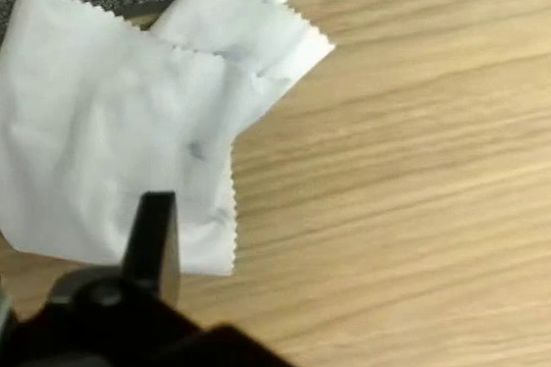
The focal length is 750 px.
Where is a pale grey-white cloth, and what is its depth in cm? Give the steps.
Position in the image: (95, 128)
Edge pixels: (2, 44), (251, 125)
Size in the image = sqrt((251 - 2)^2 + (125 - 44)^2) = 262 px
Actual size ≈ 9.0 cm
Distance from the camera = focal length * actual size / size in the image = 750 * 9.0 / 262 = 25.8 cm
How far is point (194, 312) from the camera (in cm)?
30.5
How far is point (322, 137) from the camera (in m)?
0.279
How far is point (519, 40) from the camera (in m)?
0.268
